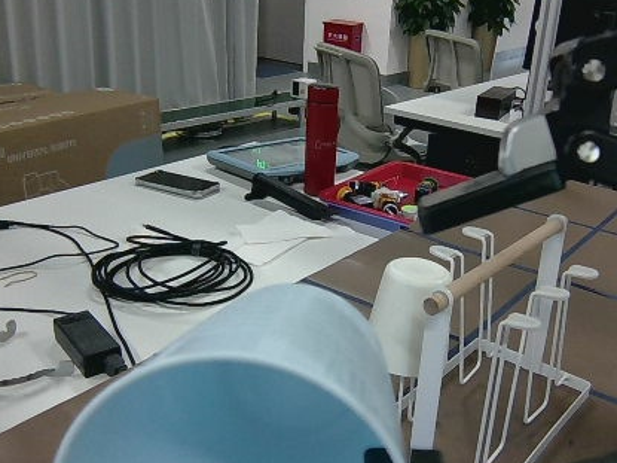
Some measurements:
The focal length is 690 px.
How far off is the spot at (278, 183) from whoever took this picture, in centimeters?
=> It's 138.0 centimeters away.
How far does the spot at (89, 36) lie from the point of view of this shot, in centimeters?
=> It's roughly 391.0 centimeters from the lens.
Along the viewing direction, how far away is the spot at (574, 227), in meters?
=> 1.120 meters from the camera.
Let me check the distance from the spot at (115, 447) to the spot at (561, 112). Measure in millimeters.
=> Straight line: 135 millimeters.
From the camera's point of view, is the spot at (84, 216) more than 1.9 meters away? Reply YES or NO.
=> NO
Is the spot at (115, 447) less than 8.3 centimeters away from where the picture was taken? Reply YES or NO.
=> NO
